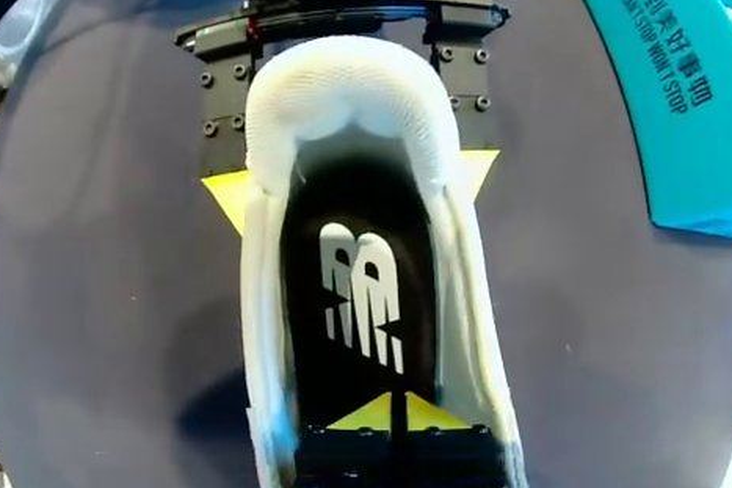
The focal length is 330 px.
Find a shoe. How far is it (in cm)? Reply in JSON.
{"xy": [367, 302], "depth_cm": 12.1}
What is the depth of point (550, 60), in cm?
20.1
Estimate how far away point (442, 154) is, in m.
0.069
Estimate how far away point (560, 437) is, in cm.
18.6
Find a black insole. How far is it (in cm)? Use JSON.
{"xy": [359, 204], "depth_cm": 11.7}
